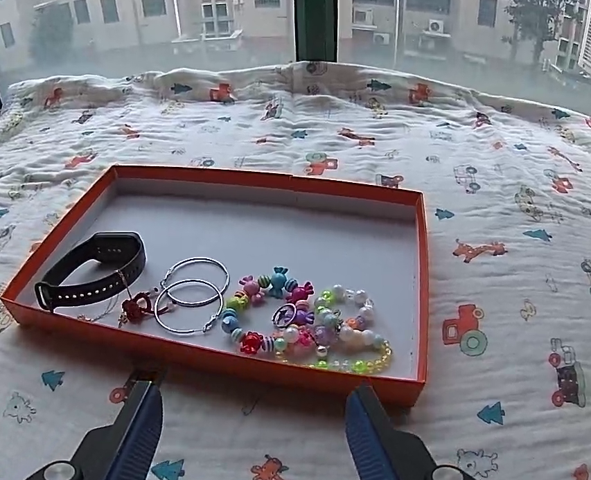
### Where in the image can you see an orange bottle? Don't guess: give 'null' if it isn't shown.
null

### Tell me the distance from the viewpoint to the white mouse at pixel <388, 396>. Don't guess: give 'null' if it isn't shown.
null

